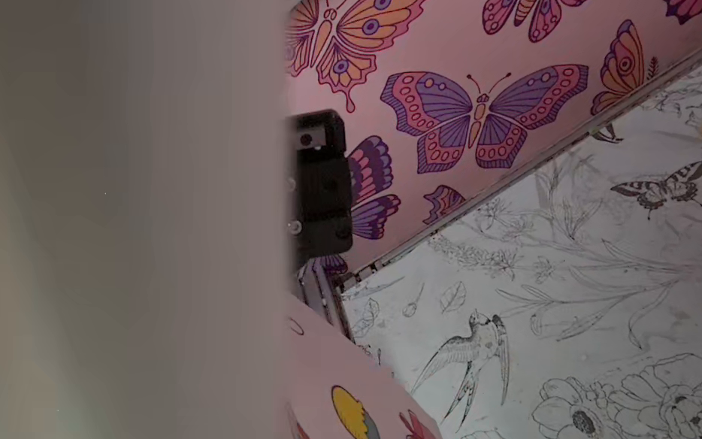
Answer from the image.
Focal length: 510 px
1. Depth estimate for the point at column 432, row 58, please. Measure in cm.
Roughly 75.9cm.
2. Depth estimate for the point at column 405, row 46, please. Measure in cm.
Roughly 74.1cm.
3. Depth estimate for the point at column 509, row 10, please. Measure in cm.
Roughly 75.7cm.
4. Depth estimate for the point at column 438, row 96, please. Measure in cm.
Roughly 78.9cm.
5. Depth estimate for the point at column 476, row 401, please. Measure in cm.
Roughly 59.4cm.
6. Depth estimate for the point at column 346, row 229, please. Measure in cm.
Roughly 23.5cm.
